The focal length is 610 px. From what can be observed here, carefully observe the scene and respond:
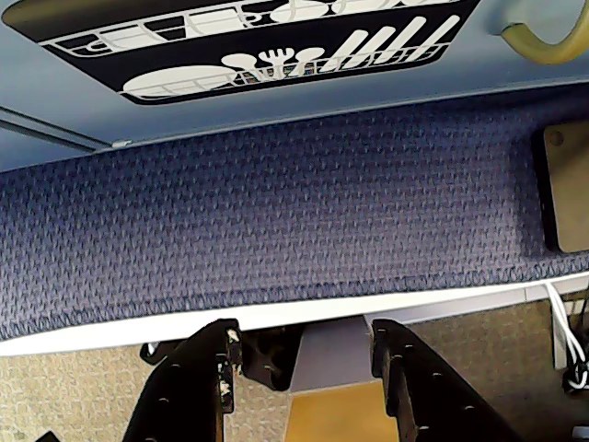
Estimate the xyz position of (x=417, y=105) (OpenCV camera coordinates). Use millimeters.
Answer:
(43, -48, 255)

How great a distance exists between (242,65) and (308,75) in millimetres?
28

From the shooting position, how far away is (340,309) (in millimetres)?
273

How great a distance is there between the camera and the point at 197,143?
25.5cm

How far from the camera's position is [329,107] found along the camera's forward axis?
0.799 ft

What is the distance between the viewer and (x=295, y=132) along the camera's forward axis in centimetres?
25.5

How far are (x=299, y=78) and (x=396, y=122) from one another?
2.63 inches

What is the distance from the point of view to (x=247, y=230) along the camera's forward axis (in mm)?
260

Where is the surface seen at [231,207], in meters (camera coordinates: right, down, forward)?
(-0.036, -0.004, 0.258)

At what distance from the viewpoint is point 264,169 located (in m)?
0.256

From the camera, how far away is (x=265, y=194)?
0.846 feet

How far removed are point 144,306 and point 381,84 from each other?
14.0cm

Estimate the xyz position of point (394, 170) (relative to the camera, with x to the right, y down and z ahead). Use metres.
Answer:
(0.033, -0.020, 0.257)

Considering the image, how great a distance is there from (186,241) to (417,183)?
102 millimetres

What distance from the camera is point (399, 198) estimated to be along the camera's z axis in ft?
0.849

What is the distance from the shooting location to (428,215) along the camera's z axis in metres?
0.260

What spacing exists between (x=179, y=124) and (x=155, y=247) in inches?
2.29

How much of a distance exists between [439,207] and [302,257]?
2.47 inches
